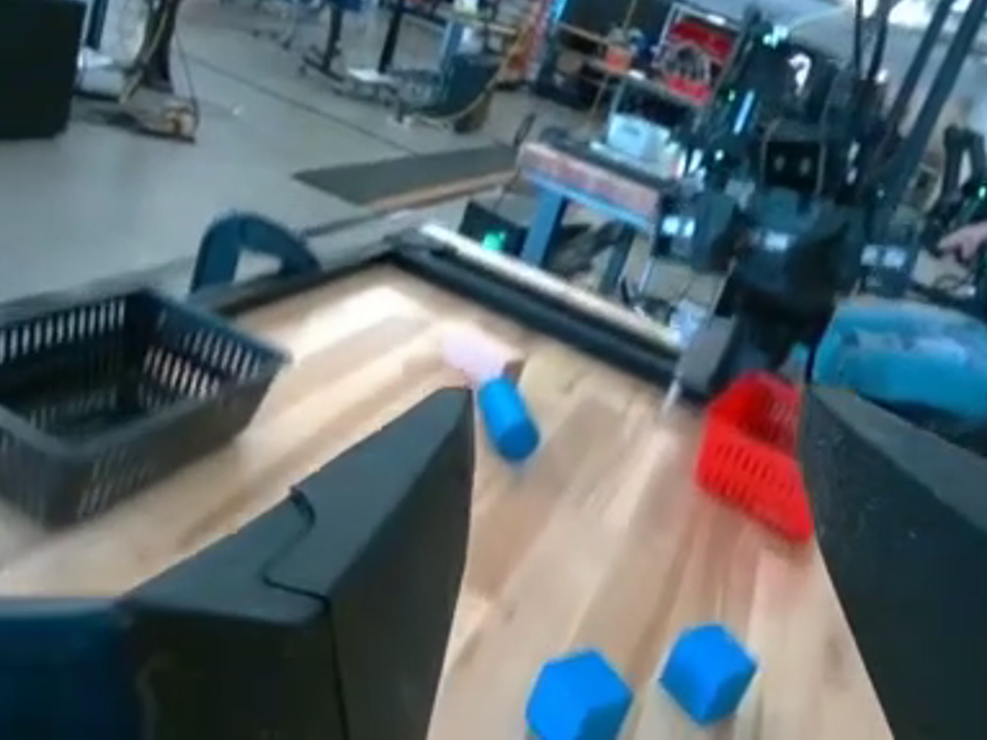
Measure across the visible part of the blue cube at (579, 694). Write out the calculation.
Actual span ≈ 4.3 cm
Opposite edges: (532, 694), (632, 694)
Apparent span = 632 - 532 = 100 px
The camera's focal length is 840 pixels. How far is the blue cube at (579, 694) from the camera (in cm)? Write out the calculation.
Distance = focal length * actual span / apparent span = 840 * 4.3 / 100 = 36.1 cm
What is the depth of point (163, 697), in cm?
3.9
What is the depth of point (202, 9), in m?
5.598
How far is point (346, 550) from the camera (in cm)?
6.4
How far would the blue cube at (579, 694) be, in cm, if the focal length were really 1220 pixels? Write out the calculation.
Distance = focal length * actual span / apparent span = 1220 * 4.3 / 100 = 52.5 cm
